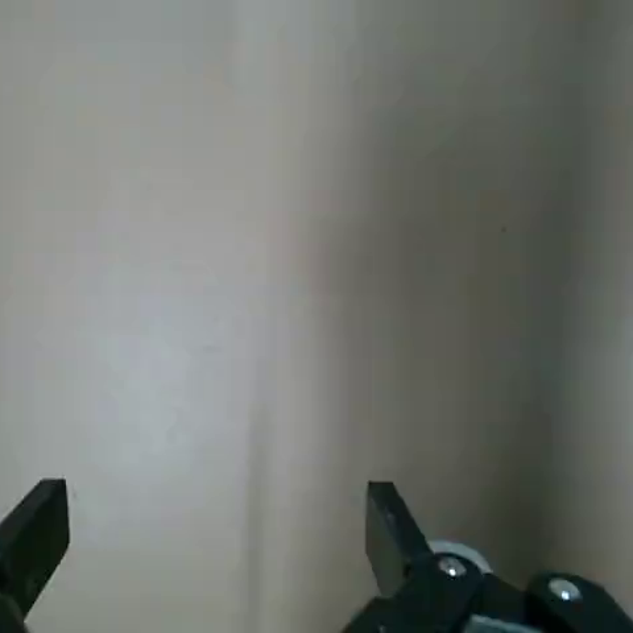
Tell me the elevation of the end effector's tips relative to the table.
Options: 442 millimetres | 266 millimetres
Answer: 442 millimetres
